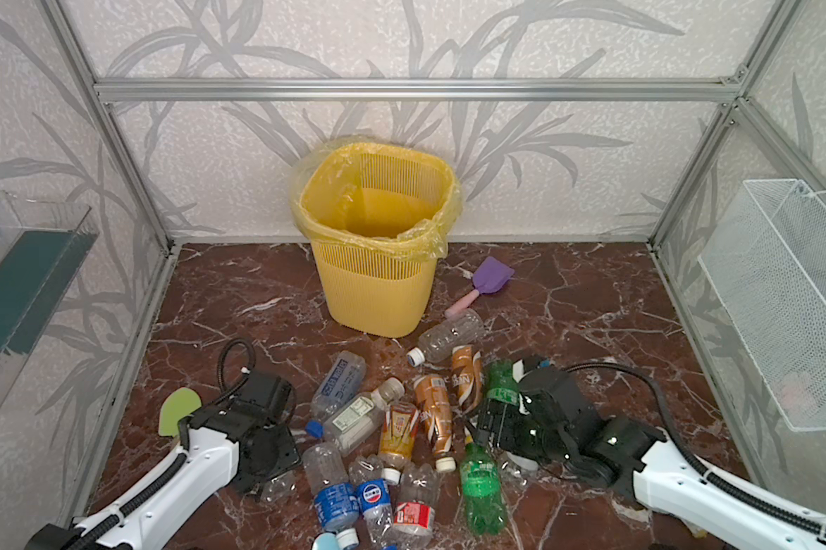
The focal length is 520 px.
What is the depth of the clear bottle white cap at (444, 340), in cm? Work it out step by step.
Real size ≈ 17.5 cm
Edges: (407, 360), (482, 319)
Apparent size = √((482 - 407)² + (360 - 319)²) = 85 px
Depth = focal length · real size / apparent size = 520 · 17.5 / 85 = 107.1 cm
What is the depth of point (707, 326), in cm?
111.1
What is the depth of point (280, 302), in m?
1.126
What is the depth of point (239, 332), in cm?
107.7
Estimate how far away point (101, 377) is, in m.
1.029
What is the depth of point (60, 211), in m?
0.891
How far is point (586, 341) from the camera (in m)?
1.067
